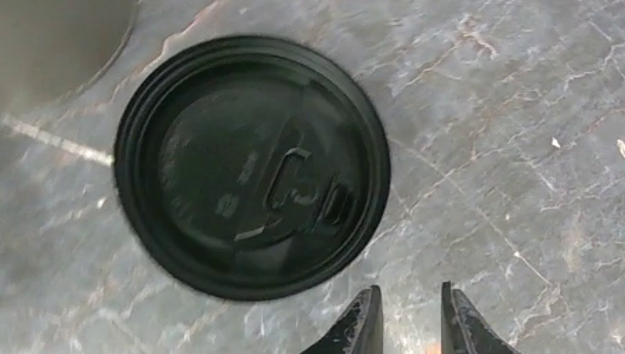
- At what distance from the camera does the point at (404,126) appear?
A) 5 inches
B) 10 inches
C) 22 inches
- B
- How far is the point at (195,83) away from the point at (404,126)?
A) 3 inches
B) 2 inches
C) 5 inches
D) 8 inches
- A
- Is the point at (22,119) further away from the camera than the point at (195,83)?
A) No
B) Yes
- B
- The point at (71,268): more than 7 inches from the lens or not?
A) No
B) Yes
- B
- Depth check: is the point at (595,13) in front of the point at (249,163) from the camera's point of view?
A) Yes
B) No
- B
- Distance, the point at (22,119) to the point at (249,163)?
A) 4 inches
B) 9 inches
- A
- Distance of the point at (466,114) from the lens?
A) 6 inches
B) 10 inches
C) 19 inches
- B
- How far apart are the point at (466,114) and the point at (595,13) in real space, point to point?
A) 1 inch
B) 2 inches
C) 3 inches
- C
